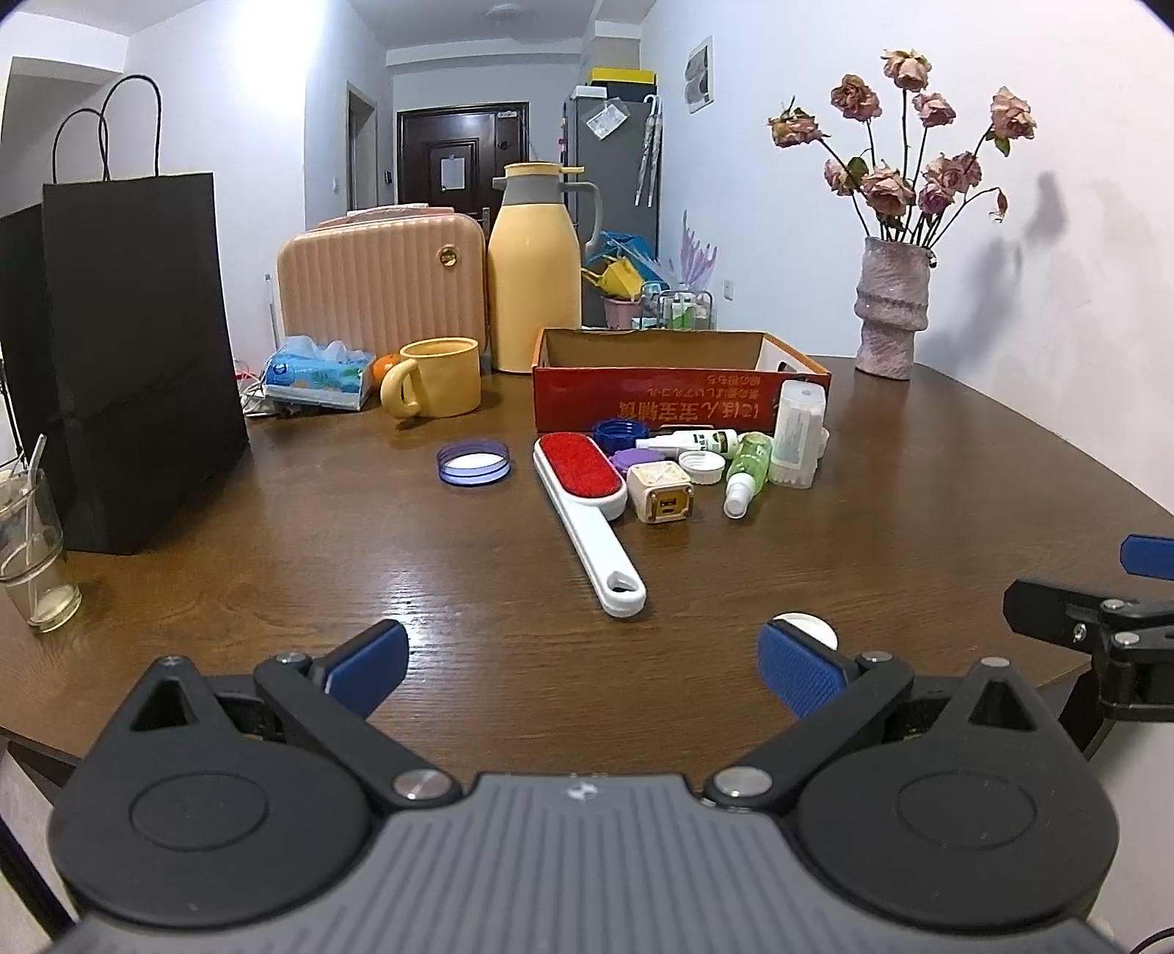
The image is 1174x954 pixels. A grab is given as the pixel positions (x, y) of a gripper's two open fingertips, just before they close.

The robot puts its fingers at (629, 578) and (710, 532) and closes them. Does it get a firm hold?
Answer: No

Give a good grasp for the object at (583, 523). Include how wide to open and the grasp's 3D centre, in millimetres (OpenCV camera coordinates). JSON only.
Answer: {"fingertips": [[542, 542], [634, 525]], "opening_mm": 70, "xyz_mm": [3, 31, 394]}

